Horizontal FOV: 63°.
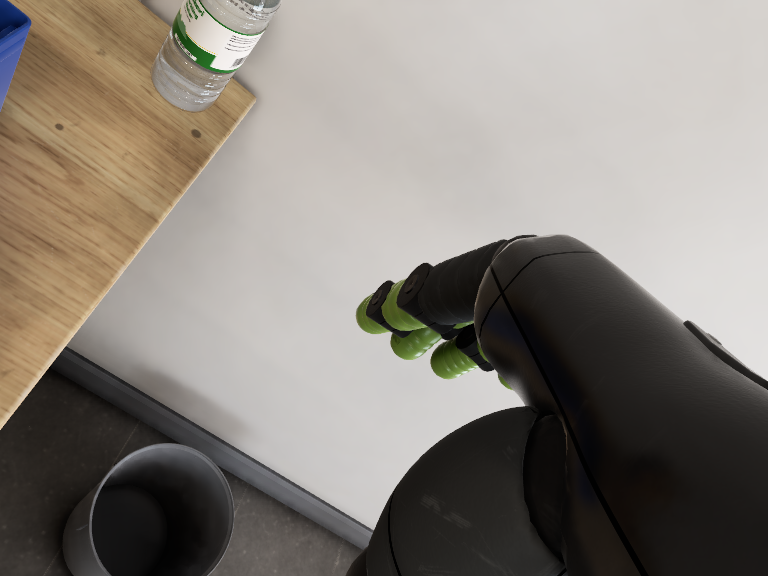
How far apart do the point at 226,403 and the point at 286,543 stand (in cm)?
43.3

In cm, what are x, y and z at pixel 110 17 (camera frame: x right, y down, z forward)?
(-25.0, -24.7, 57.4)

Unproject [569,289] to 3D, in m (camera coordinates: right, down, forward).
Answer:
(0.034, 0.000, 0.114)

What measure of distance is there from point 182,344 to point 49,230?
63.6 cm

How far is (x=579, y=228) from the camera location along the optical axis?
65.6 cm

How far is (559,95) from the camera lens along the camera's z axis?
21.90 inches

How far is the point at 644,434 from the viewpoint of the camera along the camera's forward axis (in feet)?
0.265

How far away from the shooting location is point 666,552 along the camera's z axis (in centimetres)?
7.1

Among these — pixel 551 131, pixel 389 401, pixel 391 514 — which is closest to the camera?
pixel 391 514

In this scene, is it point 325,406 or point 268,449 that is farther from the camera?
point 268,449

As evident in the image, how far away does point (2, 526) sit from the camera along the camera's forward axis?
111.6cm

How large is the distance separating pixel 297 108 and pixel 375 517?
1023 mm

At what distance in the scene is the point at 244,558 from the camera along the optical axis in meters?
1.350

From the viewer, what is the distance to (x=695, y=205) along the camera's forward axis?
0.598 meters

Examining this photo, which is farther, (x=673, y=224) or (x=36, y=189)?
(x=673, y=224)

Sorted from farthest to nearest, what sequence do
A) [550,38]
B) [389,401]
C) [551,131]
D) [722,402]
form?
[389,401] > [551,131] > [550,38] > [722,402]

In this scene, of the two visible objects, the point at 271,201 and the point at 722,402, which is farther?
the point at 271,201

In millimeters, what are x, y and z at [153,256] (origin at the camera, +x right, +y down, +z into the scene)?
(-334, -46, 910)

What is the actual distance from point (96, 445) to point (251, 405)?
0.359 m

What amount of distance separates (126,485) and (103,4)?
98.7 centimetres

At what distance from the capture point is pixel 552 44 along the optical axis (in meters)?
0.525

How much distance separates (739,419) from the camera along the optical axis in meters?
0.077

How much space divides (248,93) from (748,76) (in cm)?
45.3
